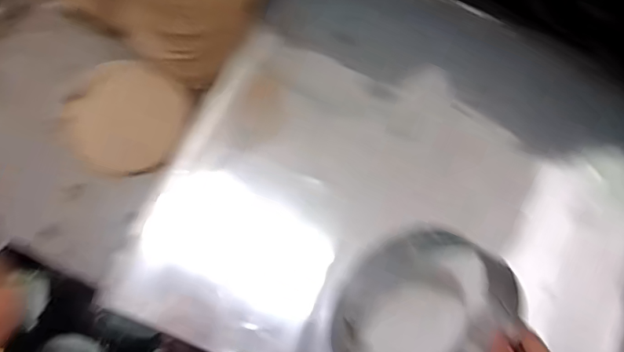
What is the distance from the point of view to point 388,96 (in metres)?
0.61

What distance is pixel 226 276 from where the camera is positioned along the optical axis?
604mm

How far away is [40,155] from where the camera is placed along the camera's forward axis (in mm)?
622

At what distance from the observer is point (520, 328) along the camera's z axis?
0.46 meters

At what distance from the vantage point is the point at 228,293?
1.969 ft

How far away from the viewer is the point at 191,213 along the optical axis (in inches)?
23.78

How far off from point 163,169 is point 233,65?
0.516ft

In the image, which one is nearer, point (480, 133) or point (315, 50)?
point (480, 133)

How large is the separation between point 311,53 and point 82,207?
0.34 metres

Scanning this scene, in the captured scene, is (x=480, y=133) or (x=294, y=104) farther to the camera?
(x=294, y=104)

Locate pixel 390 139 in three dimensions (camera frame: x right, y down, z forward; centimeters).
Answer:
(10.4, -4.8, 60.9)

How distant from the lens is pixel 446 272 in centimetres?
54.8

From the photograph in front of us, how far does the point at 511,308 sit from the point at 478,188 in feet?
0.48

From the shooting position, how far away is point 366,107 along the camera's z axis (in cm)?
61.9

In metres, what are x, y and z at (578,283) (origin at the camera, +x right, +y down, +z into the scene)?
(0.317, 0.127, 0.535)

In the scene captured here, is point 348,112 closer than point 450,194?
No

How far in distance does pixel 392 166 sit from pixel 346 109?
9.8cm

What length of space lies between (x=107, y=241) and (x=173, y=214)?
0.264 ft

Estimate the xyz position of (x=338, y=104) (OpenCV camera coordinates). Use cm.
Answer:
(3.7, -9.6, 62.6)

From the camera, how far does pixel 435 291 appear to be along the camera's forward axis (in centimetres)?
55.0

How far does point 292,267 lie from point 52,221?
0.30 m
